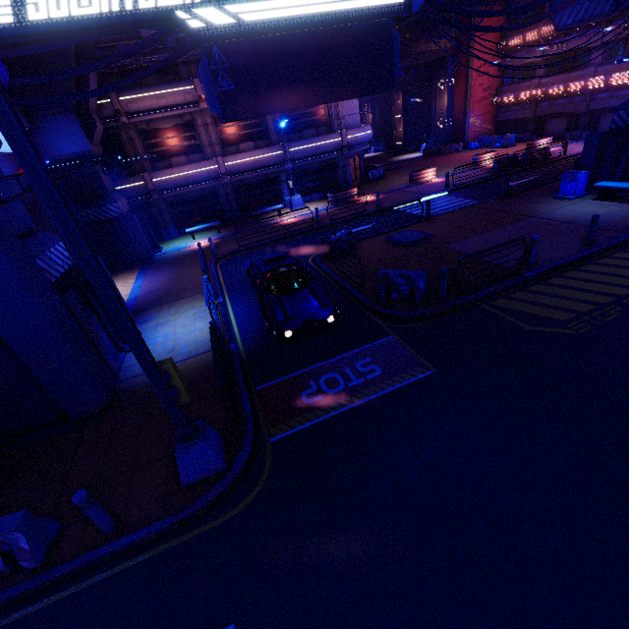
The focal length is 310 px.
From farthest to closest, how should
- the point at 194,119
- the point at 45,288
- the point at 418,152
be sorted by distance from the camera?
1. the point at 418,152
2. the point at 194,119
3. the point at 45,288

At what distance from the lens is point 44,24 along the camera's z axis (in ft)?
10.2

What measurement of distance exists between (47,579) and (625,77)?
41.1m

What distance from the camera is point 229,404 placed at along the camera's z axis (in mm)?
6582

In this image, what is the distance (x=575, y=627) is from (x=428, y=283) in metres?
8.78

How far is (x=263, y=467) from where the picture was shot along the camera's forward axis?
624 cm

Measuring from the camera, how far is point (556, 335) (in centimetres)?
794

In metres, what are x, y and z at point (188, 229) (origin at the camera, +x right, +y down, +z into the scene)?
(-9.05, -6.09, 22.55)

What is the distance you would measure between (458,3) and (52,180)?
31104 millimetres

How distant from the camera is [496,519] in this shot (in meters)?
4.78

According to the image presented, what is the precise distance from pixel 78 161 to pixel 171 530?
924 centimetres

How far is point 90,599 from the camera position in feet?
15.9

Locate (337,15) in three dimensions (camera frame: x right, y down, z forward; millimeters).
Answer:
(288, -3734, 3924)

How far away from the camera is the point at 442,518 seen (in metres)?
4.92

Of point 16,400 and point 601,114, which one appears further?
point 601,114

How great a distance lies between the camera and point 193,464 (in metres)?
5.89

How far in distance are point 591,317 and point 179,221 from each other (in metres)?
25.1

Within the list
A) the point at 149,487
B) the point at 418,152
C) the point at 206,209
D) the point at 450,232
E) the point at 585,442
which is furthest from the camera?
the point at 418,152

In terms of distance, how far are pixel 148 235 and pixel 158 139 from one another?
22.4ft

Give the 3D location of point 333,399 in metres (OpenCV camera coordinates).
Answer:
(0.45, 2.01, 7.44)

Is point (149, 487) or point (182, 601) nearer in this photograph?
point (182, 601)

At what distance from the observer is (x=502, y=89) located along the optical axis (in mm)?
34062

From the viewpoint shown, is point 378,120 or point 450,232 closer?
point 450,232
